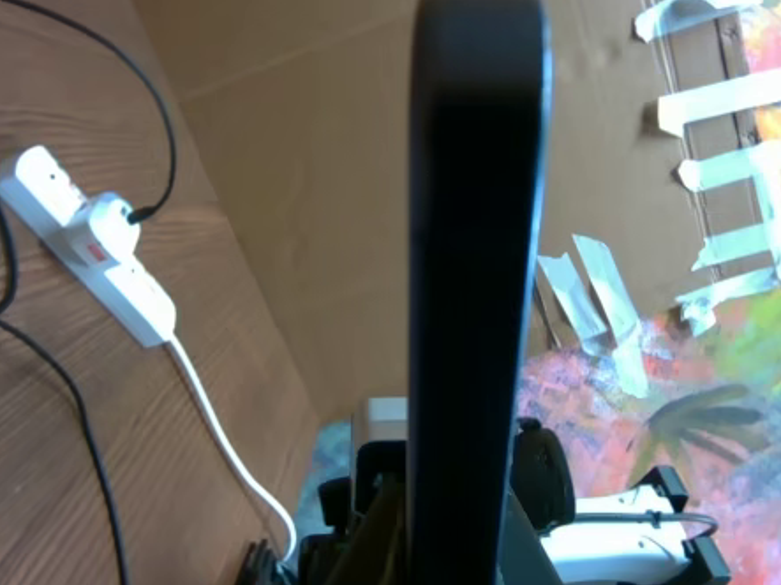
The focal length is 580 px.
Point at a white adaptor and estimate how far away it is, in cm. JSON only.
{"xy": [81, 226], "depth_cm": 46.0}
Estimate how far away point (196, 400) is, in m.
0.62
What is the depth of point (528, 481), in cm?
31.0
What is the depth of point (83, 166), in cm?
57.1
